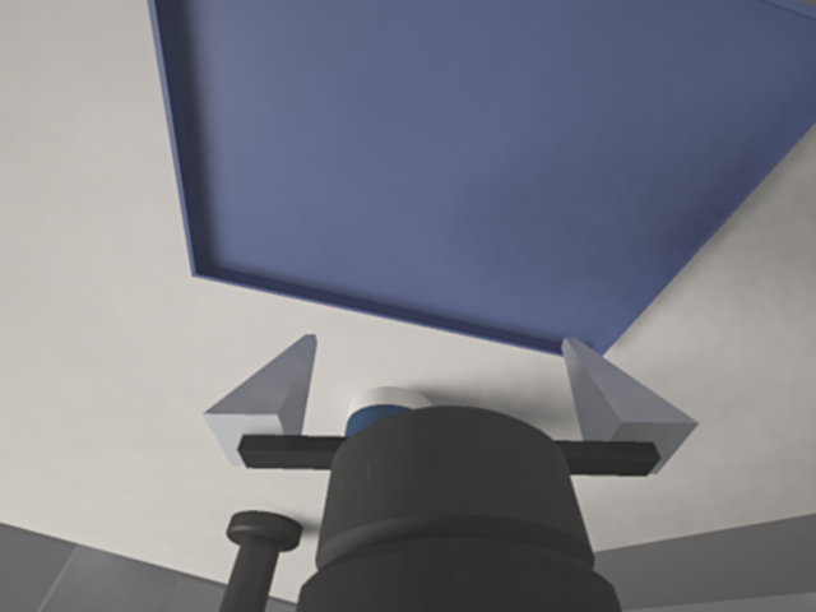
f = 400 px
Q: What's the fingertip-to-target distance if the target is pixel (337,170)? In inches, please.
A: around 3.5 inches
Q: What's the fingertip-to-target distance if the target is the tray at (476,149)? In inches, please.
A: around 3.2 inches
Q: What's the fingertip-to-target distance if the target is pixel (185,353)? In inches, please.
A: around 8.2 inches
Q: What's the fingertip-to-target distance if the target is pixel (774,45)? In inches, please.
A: around 6.1 inches
